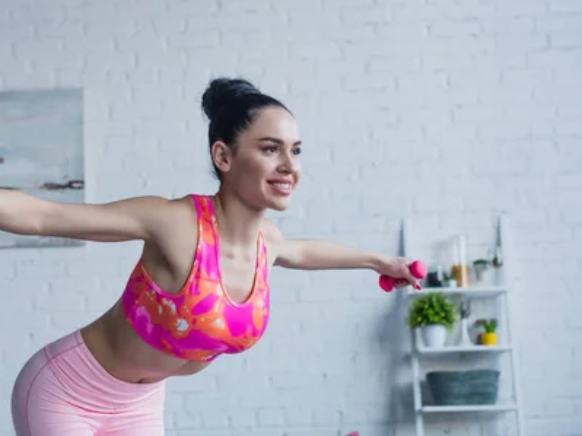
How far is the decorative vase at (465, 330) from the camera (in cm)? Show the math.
Edge pixels: (461, 318), (466, 346)
Real size: about 12.7 cm
Apparent size = sqrt((466 - 461)^2 + (346 - 318)^2) = 28 px
Focal length: about 1050 px
Depth = focal length * real size / apparent size = 1050 * 12.7 / 28 = 476.2 cm
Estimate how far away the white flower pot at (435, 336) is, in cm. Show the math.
Edge pixels: (421, 335), (447, 335)
Real size: about 11.4 cm
Apparent size = 447 - 421 = 26 px
Depth = focal length * real size / apparent size = 1050 * 11.4 / 26 = 460.4 cm
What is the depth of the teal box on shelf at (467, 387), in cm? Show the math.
Edge pixels: (428, 387), (498, 386)
Real size: about 30.9 cm
Apparent size = sqrt((498 - 428)^2 + (387 - 386)^2) = 70 px
Depth = focal length * real size / apparent size = 1050 * 30.9 / 70 = 463.5 cm
